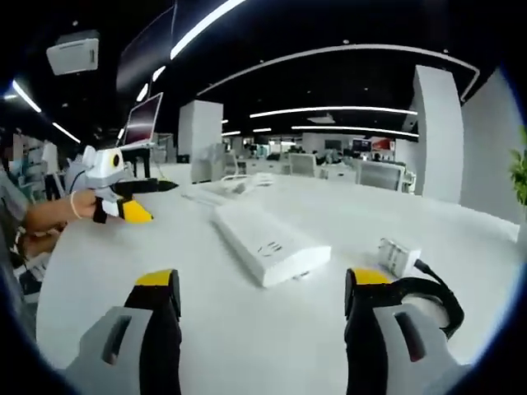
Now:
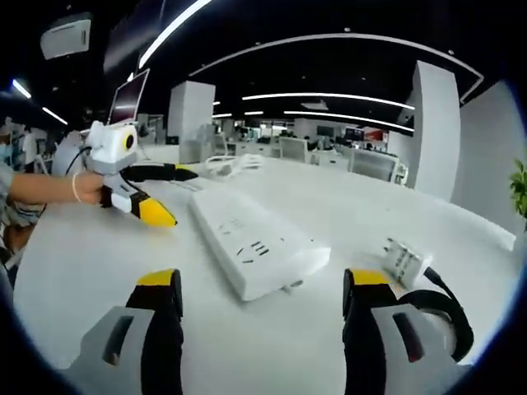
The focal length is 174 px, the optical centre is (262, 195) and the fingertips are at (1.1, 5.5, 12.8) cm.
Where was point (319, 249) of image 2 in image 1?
[320, 248]
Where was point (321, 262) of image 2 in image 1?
[323, 259]
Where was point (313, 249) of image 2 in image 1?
[315, 248]
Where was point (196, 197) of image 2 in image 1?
[218, 213]
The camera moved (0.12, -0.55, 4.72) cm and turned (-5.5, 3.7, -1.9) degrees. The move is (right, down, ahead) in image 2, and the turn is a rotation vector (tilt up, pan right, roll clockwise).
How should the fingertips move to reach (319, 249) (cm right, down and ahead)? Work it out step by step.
Match in image 1: (320, 248)
Lens distortion: small
With the camera's turn undone = (320, 248) rotated by (5.5, -3.7, 1.9) degrees = (305, 231)
Shift in y = 231 - 249 = -18 px
Pixels from centre = 231 - 195 = 36 px
Depth = (focal length * move down - pixels from centre * move ahead) / shift = (174 * (-0.55) - 36 * 4.72) / (-18) = (-95.7 - 169.92) / (-18) = -265.62 / (-18) = 14.8 cm
Right of the camera ~ 5.2 cm
Down from the camera ~ 5.0 cm
From the fingertips = (right, down, depth) - fingertips = (5.2, 5.0, 14.8) - (1.1, 5.5, 12.8) = (4.1, -0.5, 2.0) cm
Between the fingers? no
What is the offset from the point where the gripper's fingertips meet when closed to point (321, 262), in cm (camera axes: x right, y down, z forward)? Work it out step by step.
Match in image 1: (323, 259)
Lens distortion: small
With the camera's turn undone = (323, 259) rotated by (5.5, -3.7, 1.9) degrees = (307, 241)
Shift in y = 241 - 262 = -21 px
Pixels from centre = 241 - 195 = 46 px
Depth = (focal length * move down - pixels from centre * move ahead) / shift = (174 * (-0.55) - 46 * 4.72) / (-21) = (-95.7 - 217.12) / (-21) = -312.82 / (-21) = 14.9 cm
Right of the camera ~ 5.6 cm
Down from the camera ~ 6.4 cm
From the fingertips = (right, down, depth) - fingertips = (5.6, 6.4, 14.9) - (1.1, 5.5, 12.8) = (4.5, 0.9, 2.1) cm
Between the fingers? no
